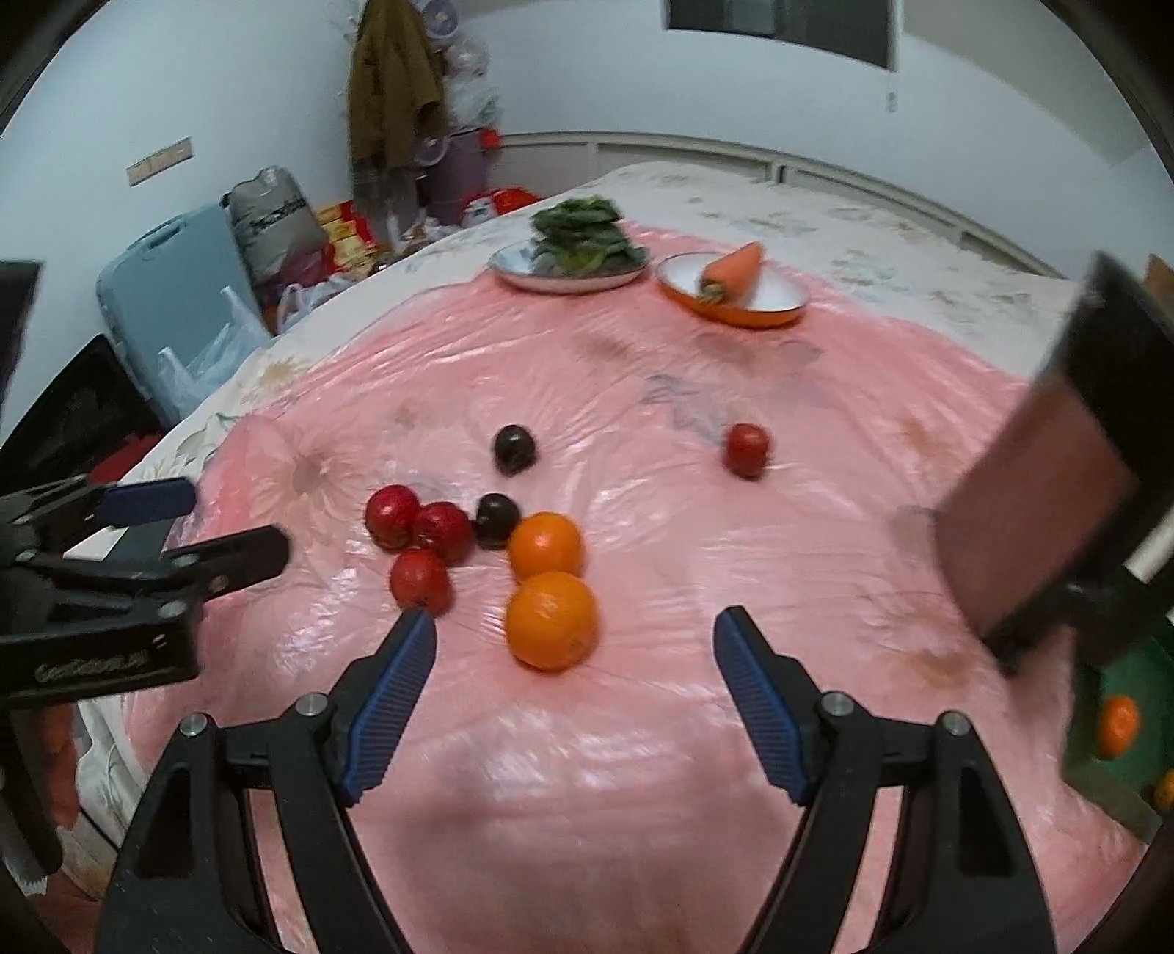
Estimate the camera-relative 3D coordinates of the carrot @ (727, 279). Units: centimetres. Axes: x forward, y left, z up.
(39.3, -15.1, 20.8)
